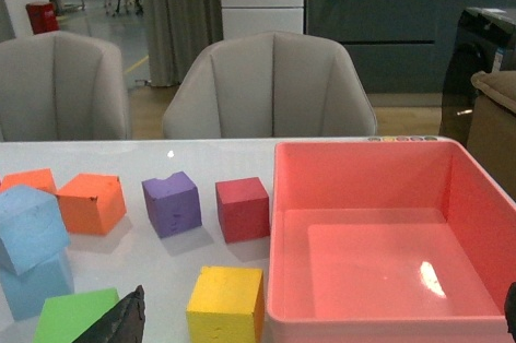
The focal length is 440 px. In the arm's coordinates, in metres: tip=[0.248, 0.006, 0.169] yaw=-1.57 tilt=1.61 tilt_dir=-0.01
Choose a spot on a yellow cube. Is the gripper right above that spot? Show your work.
Yellow cube: pixel (225, 304)
Spot straight below the gripper: below the image
Gap right in the image: about -0.054 m
Gap up in the image: about 0.216 m
Image right, in the arm's axes = (cos(yaw), sin(yaw)) = (cos(-1.57), sin(-1.57)) = (0.001, -1.000)
Image up, in the arm's axes = (-sin(yaw), cos(yaw)) = (1.000, 0.001)
Move = gap right * image right + gap up * image up = -0.054 * (0.001, -1.000) + 0.216 * (1.000, 0.001) = (0.216, 0.054) m
Goal = tip + move = (0.248, 0.006) + (0.216, 0.054) = (0.464, 0.060) m
Distance to move = sqrt(0.216^2 + 0.054^2) = 0.223 m
Lined up (within 0.02 m)? 0.223 >= 0.02, so no
